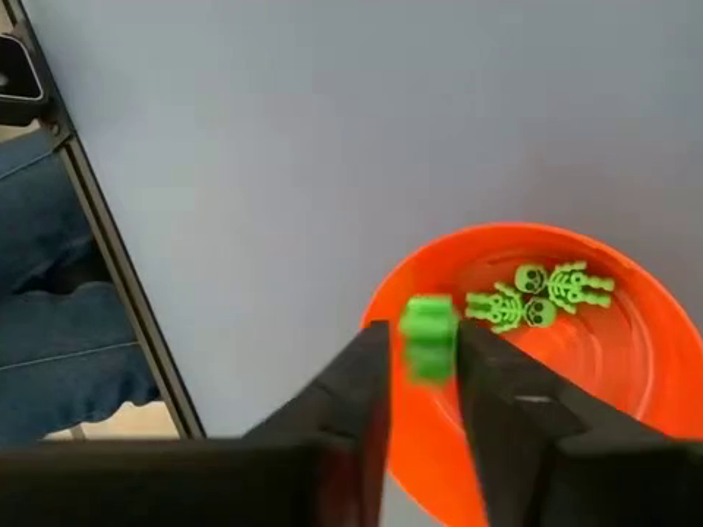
(1) How far apart, point to point, are the orange bowl at (646, 352) and the green trinket at (426, 337) (cm)? Return JSON.
Solution: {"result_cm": 11.0}
(2) What's the camera's distance to pixel (286, 412) (cm)? Return JSON.
Solution: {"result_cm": 6.5}
(3) Depth reading at the orange bowl at (646, 352) (cm)? Return JSON.
Solution: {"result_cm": 17.1}
(4) Give the depth of the green trinket at (426, 337) relative to the camera. Report lengths in cm. Return JSON.
Solution: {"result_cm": 11.4}
(5) depth of pixel (396, 445)
Report lengths in cm. Return JSON.
Solution: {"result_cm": 18.5}
(6) From the camera's viewpoint, is pixel (95, 110) closer in than pixel (314, 299)? Return JSON.
Solution: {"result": false}
(7) Verify: pixel (120, 79) has smaller depth from the camera than pixel (702, 155). Return JSON.
Solution: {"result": false}
